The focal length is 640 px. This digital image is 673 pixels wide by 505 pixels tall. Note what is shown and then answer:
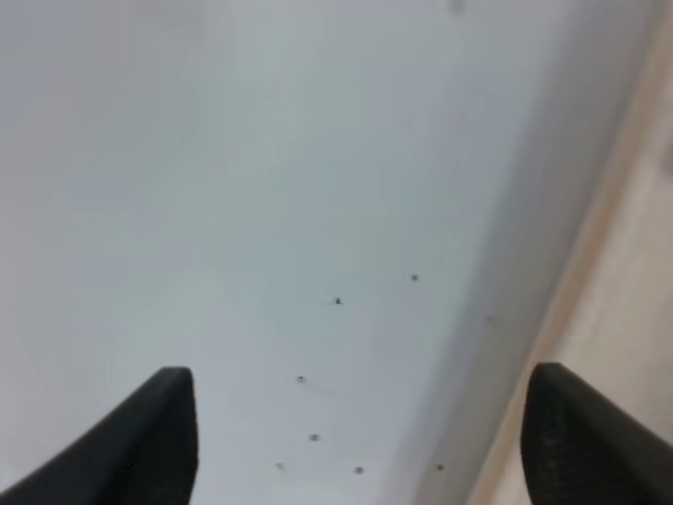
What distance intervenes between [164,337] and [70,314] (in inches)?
1.49

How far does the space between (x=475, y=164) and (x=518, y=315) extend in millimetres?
61

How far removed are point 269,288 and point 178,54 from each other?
93 millimetres

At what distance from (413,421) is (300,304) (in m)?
0.066

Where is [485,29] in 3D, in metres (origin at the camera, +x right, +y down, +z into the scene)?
(0.053, -0.077, 0.226)

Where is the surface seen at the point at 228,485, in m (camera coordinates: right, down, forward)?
(-0.044, 0.098, 0.268)

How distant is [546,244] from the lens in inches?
9.48

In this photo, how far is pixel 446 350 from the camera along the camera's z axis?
0.251 meters

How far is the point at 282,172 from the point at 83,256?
85 mm

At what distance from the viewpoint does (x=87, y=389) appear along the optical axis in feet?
0.859

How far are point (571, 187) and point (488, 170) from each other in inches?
1.21

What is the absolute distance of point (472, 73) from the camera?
0.229m

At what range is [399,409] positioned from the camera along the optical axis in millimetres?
257

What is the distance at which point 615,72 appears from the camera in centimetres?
22.7

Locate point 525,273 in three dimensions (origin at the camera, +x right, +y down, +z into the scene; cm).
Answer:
(7.2, 0.9, 24.4)

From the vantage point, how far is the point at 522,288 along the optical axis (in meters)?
0.245

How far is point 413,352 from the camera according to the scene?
252mm

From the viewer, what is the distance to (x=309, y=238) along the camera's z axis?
9.61 inches
